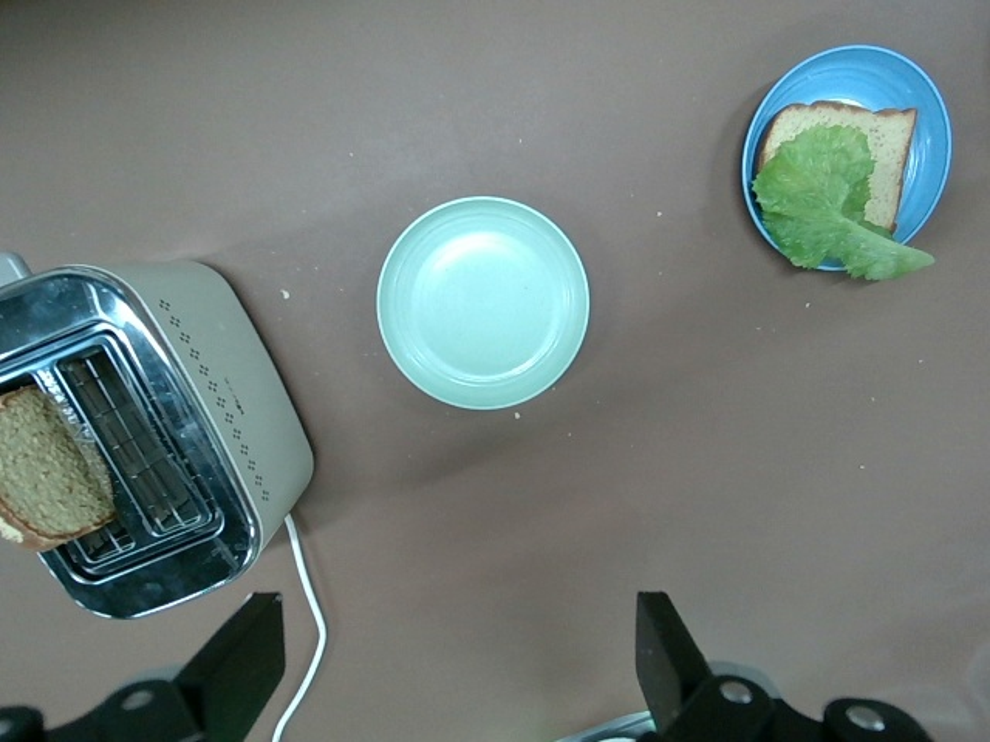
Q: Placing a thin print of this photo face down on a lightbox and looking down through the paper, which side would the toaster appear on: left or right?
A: right
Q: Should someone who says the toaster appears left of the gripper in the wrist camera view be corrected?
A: no
